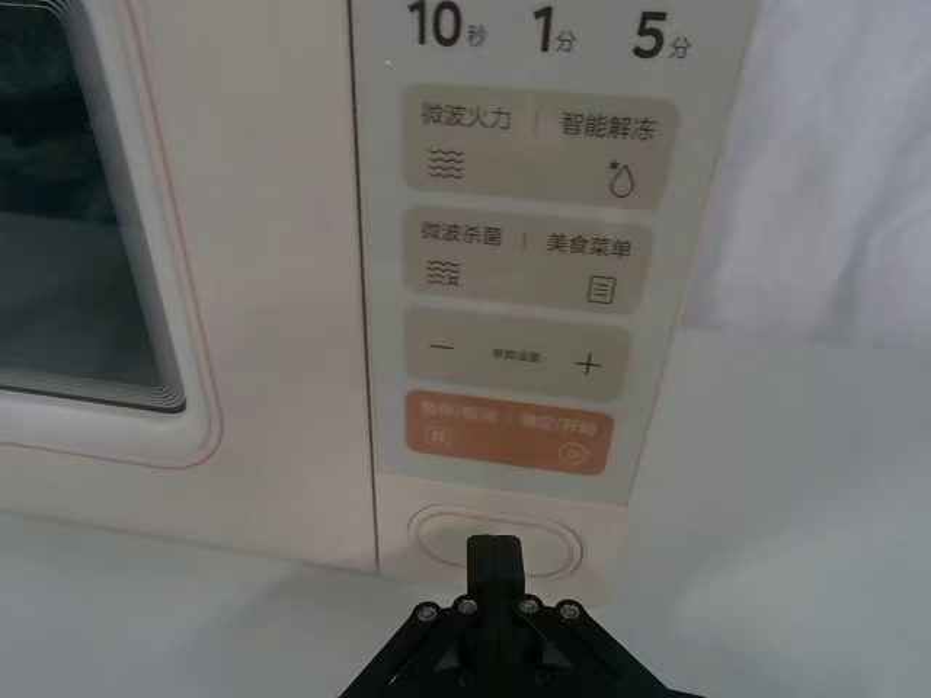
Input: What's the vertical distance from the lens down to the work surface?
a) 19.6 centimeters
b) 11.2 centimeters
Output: a
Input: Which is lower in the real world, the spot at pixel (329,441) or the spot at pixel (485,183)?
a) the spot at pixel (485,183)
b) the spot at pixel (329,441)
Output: b
